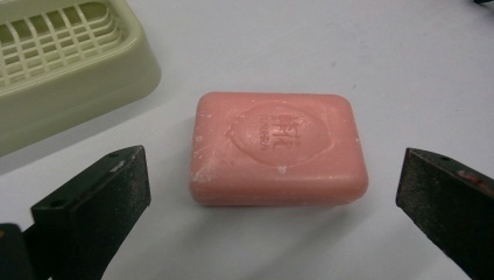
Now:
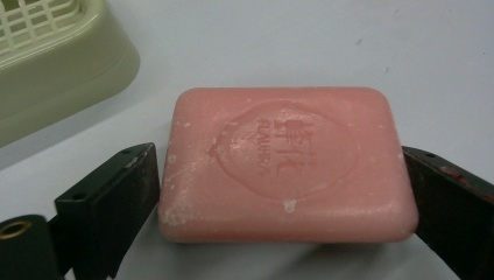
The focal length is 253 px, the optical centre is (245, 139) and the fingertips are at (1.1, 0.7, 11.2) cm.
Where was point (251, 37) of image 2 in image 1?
[250, 57]
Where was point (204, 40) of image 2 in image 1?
[213, 58]
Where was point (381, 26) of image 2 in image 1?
[350, 53]
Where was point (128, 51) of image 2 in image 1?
[155, 66]
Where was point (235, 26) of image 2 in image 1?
[238, 48]
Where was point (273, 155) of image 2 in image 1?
[271, 137]
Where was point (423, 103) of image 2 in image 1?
[379, 110]
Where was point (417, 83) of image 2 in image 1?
[376, 96]
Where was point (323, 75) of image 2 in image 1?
[306, 87]
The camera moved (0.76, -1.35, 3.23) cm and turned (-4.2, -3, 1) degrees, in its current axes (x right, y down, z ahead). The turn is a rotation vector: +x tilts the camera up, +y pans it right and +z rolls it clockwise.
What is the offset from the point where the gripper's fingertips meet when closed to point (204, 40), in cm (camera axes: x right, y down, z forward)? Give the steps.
Match in image 1: (213, 58)
Lens distortion: small
With the camera's turn undone = (213, 58) rotated by (4.2, 3, -1) degrees = (224, 38)
Shift in x = 224 - 204 = 20 px
Pixels from centre = 224 - 245 = -21 px
Depth = (focal length × move right - pixels from centre × move ahead) / shift = (253 × 0.76 - (-21) × 3.23) / 20 = (192.28 - (-67.83)) / 20 = 260.11 / 20 = 13.0 cm
Right of the camera = (x - centre x) × depth / focal length = (204 - 245) × 13.0 / 253 = -2.1 cm
Down from the camera = (y - centre y) × depth / focal length = (40 - 139) × 13.0 / 253 = -5.1 cm
Offset = (right, down, depth) - fingertips = (-2.1, -5.1, 13.0) - (1.1, 0.7, 11.2) = (-3.2, -5.8, 1.8) cm
Between the fingers? no
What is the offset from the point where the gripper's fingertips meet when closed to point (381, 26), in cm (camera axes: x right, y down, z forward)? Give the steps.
Match in image 1: (350, 53)
Lens distortion: small
With the camera's turn undone = (350, 53) rotated by (4.2, 3, -1) degrees = (367, 27)
Shift in x = 367 - 381 = -14 px
Pixels from centre = 367 - 245 = 122 px
Depth = (focal length × move right - pixels from centre × move ahead) / shift = (253 × 0.76 - 122 × 3.23) / (-14) = (192.28 - 394.06) / (-14) = -201.78 / (-14) = 14.4 cm
Right of the camera = (x - centre x) × depth / focal length = (381 - 245) × 14.4 / 253 = 7.7 cm
Down from the camera = (y - centre y) × depth / focal length = (26 - 139) × 14.4 / 253 = -6.4 cm
Offset = (right, down, depth) - fingertips = (7.7, -6.4, 14.4) - (1.1, 0.7, 11.2) = (6.6, -7.1, 3.2) cm
Between the fingers? no
